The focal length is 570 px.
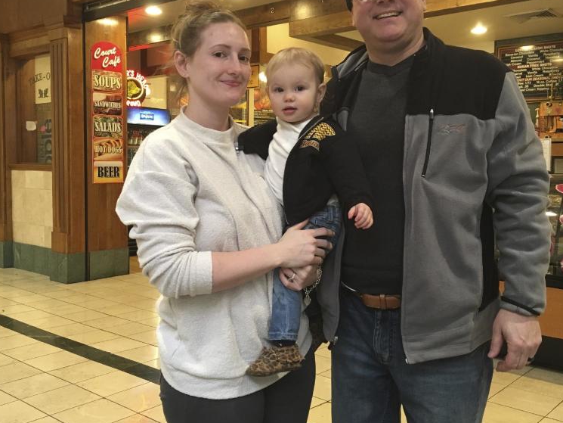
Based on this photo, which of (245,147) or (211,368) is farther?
(245,147)

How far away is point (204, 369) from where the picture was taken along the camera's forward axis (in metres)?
1.36

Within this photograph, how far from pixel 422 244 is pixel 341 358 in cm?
44

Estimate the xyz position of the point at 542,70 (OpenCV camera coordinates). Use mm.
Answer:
(3589, -1930, 7802)

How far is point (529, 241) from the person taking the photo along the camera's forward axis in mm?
1438

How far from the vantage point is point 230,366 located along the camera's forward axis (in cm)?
138

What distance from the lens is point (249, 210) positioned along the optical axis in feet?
4.75

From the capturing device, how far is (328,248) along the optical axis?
58.9 inches

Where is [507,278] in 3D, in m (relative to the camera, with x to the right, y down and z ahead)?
(0.57, 0.17, 1.46)

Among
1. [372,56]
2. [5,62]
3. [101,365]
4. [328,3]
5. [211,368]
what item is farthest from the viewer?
[5,62]

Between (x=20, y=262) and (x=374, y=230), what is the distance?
7.05 metres

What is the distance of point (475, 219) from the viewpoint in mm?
1447

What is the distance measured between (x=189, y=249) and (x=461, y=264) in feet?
2.21

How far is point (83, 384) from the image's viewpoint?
3692mm

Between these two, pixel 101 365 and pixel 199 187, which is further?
pixel 101 365

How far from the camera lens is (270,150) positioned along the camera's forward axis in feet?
5.38

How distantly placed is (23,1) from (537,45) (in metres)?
6.79

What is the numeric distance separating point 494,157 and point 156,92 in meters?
9.07

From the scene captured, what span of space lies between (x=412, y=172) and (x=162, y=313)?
0.73 meters

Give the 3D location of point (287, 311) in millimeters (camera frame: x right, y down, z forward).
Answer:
(15, 244, 1417)

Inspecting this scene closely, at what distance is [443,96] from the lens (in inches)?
57.0

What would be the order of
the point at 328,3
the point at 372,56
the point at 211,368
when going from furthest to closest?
the point at 328,3, the point at 372,56, the point at 211,368
